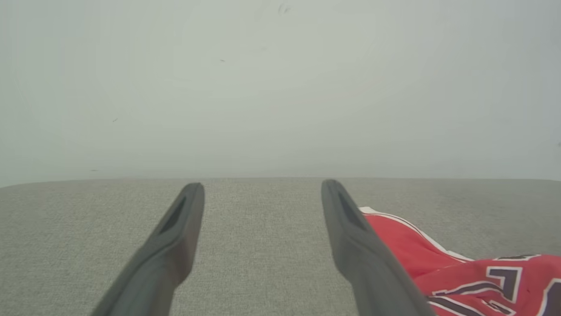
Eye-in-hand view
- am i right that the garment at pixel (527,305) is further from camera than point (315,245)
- no
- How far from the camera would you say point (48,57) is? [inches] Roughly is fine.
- 20 inches
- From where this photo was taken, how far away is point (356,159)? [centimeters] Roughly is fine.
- 66 centimeters
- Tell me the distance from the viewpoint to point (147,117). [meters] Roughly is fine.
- 0.57 meters
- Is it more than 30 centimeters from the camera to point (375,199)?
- yes
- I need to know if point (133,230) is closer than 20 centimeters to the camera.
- no
